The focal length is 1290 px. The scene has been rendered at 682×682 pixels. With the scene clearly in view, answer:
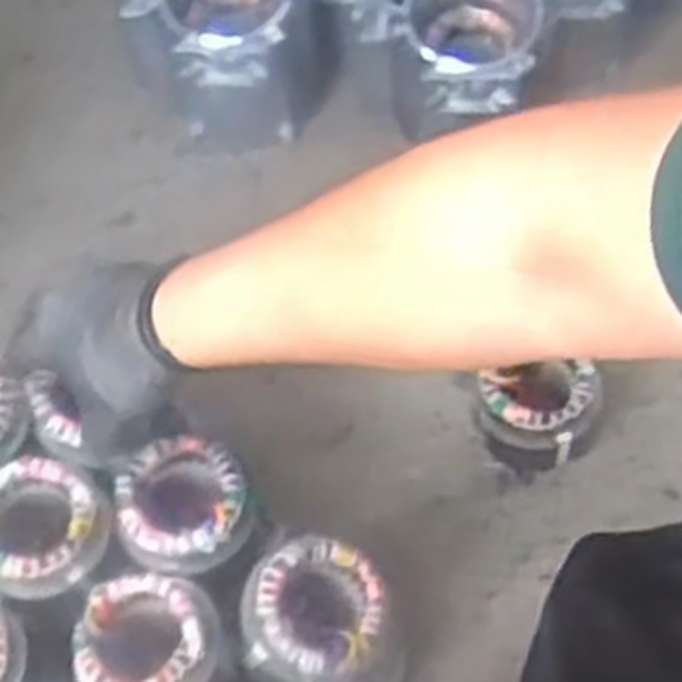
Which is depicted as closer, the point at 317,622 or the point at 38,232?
the point at 317,622

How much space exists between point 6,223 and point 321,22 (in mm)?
277

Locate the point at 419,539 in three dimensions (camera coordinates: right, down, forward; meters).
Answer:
(0.053, 0.134, 0.860)

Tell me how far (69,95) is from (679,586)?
2.321ft

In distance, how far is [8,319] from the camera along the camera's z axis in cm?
97.7

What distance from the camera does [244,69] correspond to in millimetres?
917

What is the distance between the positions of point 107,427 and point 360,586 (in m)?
0.167

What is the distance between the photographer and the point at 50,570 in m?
0.729

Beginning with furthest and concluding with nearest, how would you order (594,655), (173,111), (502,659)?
(173,111)
(502,659)
(594,655)

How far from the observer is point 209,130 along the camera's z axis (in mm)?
1008

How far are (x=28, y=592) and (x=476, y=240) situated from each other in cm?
38.2

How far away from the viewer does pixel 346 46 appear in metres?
0.976

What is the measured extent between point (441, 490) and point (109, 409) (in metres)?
0.283

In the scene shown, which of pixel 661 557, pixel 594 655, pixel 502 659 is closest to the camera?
pixel 594 655

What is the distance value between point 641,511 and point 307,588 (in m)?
0.268

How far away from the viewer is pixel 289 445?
86.9 centimetres

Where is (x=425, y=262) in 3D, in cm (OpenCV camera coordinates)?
(3.3, -3.0, 50.5)

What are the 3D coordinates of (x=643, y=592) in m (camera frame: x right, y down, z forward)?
(0.112, 0.093, 0.470)

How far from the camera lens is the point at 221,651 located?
0.712 metres

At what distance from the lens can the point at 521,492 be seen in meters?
0.887

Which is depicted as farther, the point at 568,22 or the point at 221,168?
the point at 221,168

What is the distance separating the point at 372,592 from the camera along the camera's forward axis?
713 mm

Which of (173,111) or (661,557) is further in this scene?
(173,111)
